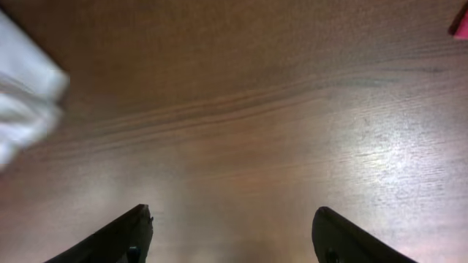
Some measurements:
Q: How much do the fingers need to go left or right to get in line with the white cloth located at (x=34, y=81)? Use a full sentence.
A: The off-center distance of the white cloth located at (x=34, y=81) from the gripper centerline is 22.5 centimeters to the left.
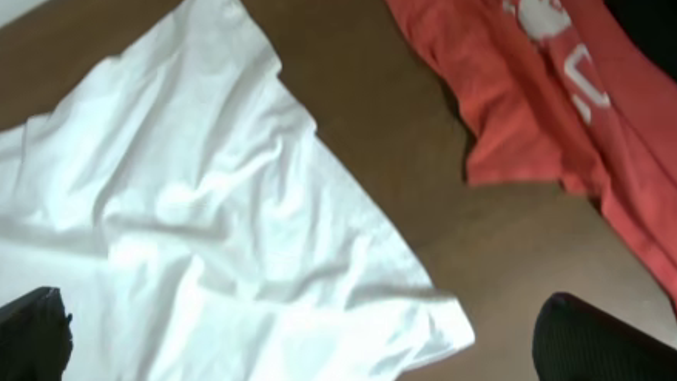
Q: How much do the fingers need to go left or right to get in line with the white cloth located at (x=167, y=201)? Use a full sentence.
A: The off-center distance of the white cloth located at (x=167, y=201) from the gripper centerline is 13.2 centimeters to the left.
